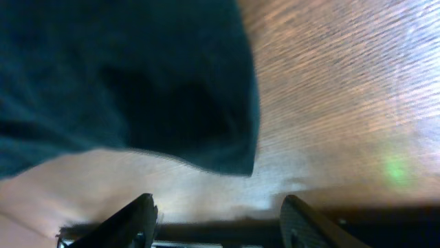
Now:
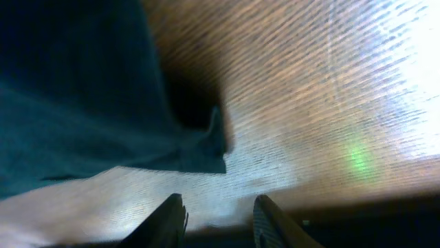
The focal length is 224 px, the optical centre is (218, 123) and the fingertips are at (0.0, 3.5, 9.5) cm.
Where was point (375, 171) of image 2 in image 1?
[413, 179]
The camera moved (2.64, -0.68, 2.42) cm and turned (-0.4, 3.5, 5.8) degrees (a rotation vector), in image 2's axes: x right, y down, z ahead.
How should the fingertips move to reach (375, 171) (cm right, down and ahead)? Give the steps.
Match in image 1: (413, 179)
Lens distortion: small
With the camera's turn undone = (413, 179) rotated by (0.4, -3.5, -5.8) degrees = (394, 156)
Shift in x = 394 - 375 = 19 px
Pixels from centre = 394 - 218 = 176 px
Depth = (focal length × move right - pixels from centre × move ahead) / shift = (224 × 2.64 - 176 × 2.42) / 19 = (591.36 - 425.92) / 19 = 165.44 / 19 = 8.7 cm
Right of the camera = (x - centre x) × depth / focal length = (375 - 218) × 8.7 / 224 = 6.1 cm
Down from the camera = (y - centre y) × depth / focal length = (171 - 123) × 8.7 / 224 = 1.9 cm
From the fingertips = (right, down, depth) - fingertips = (6.1, 1.9, 8.7) - (0.0, 3.5, 9.5) = (6.1, -1.6, -0.8) cm
Is that point where the fingertips would close? no
